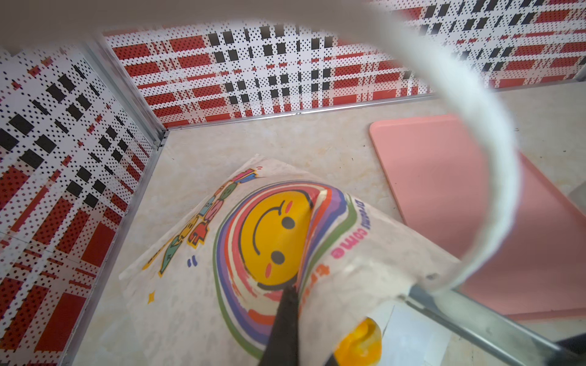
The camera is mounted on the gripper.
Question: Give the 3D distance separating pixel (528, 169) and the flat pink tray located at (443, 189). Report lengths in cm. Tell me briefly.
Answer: Around 17.2 centimeters.

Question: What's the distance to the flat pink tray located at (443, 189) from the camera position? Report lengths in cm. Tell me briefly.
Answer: About 37.3 centimeters from the camera.

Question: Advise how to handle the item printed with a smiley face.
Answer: Pinch it gently by an edge and lift slowly, since it looks thin and flexible.

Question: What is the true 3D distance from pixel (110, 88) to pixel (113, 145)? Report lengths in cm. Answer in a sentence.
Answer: I get 11.4 centimeters.

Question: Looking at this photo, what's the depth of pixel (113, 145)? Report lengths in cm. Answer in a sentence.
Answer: Pixel (113, 145) sits about 44.0 centimeters away.

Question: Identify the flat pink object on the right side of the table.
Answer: It looks like a flat pink tray or board with rounded corners.

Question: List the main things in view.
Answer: Smiley-face bag or sheet, pink tray, plaid perforated panels, gripper

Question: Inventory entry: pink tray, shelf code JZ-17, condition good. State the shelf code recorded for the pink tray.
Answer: JZ-17

